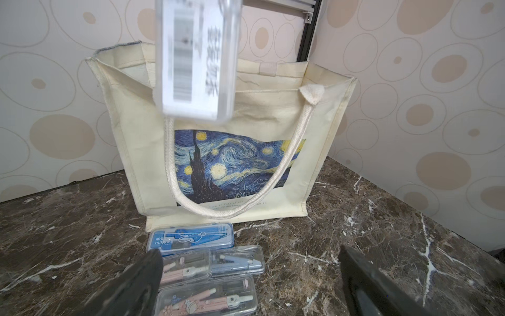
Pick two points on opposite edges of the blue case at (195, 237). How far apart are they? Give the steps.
Real span: about 15.7 cm
Edges: (147, 244), (233, 233)
Apparent span = sqrt((233 - 147)^2 + (244 - 233)^2) = 87 px
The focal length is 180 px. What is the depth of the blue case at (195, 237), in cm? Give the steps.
Distance from the camera = focal length * real span / apparent span = 180 * 15.7 / 87 = 32.5 cm
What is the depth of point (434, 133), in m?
0.48
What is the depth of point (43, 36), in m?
0.33
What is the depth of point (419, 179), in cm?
53.3
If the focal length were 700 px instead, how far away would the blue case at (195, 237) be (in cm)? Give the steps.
Distance from the camera = focal length * real span / apparent span = 700 * 15.7 / 87 = 126.3 cm
